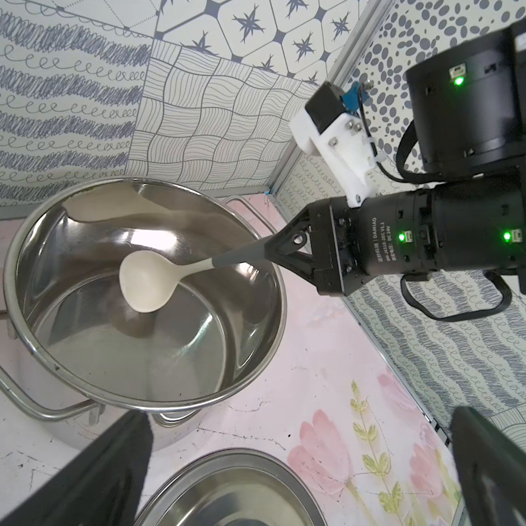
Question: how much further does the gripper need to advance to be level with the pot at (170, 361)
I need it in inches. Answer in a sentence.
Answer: For the fingertips to be even with the pot at (170, 361), the arm must advance 10.2 inches.

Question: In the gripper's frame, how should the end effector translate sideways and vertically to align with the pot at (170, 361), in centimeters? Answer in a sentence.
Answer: To line the gripper up with the pot at (170, 361) in its own frame, it should move 17.9 centimeters to the left and 24.0 centimeters down.

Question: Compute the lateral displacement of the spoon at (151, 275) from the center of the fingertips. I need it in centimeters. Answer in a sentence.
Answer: The left-right offset of the spoon at (151, 275) with respect to the end effector is 19.9 centimeters to the left.

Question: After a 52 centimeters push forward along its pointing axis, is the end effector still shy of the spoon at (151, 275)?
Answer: no

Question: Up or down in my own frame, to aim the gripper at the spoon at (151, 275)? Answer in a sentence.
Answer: In the gripper's frame, pointing straight at the spoon at (151, 275) requires the gripper to move down.

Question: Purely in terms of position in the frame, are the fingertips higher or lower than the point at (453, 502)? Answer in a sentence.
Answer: The fingertips are higher in the frame.

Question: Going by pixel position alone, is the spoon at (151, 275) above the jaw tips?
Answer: Yes.

